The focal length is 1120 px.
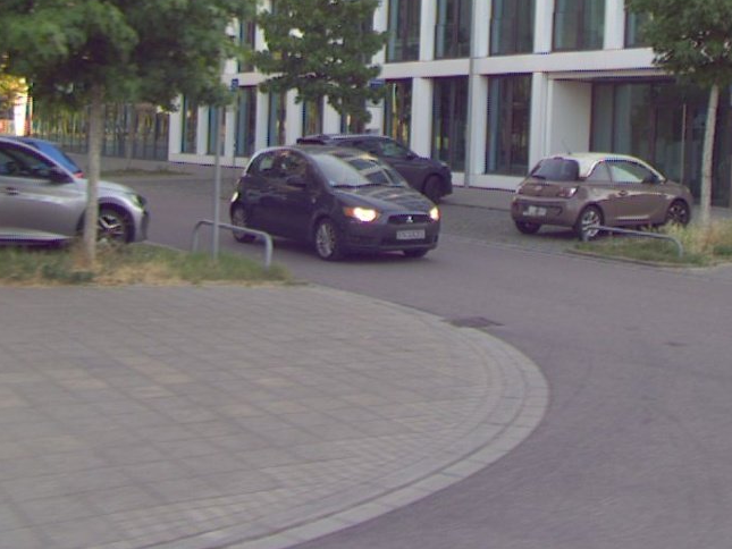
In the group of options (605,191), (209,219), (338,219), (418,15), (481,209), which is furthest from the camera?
(418,15)

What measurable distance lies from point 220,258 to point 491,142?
22488mm

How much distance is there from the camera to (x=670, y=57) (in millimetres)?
18563

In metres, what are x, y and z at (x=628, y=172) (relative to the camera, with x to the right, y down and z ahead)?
(4.79, -1.78, 20.43)

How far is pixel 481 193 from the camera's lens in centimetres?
2704

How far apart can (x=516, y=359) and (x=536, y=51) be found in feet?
78.0

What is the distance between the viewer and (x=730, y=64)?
18.0 m

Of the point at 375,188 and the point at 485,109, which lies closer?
the point at 375,188

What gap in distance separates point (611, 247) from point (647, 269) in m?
2.48

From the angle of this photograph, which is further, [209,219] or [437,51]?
[437,51]

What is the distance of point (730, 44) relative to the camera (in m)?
17.2

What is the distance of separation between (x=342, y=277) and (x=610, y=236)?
664cm

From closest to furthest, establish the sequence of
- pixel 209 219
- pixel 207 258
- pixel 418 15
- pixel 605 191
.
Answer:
1. pixel 207 258
2. pixel 209 219
3. pixel 605 191
4. pixel 418 15

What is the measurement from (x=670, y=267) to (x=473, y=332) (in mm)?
6701

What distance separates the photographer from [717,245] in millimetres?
17223

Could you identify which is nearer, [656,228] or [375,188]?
[375,188]

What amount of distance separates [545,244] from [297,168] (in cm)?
439

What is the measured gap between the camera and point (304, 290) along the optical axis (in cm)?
1123

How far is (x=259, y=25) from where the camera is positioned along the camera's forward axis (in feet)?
91.6

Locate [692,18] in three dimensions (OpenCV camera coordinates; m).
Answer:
(5.29, -3.97, 17.92)

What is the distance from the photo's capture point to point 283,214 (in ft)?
53.2

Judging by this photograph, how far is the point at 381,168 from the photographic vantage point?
53.7 ft

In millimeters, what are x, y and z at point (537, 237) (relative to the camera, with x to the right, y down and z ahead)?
(2859, -591, 18677)
